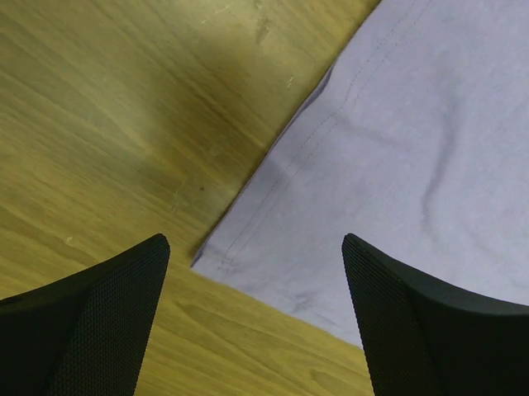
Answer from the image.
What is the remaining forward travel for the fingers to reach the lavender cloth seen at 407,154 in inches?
2.3 inches

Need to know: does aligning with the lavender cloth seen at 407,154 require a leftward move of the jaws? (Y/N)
N

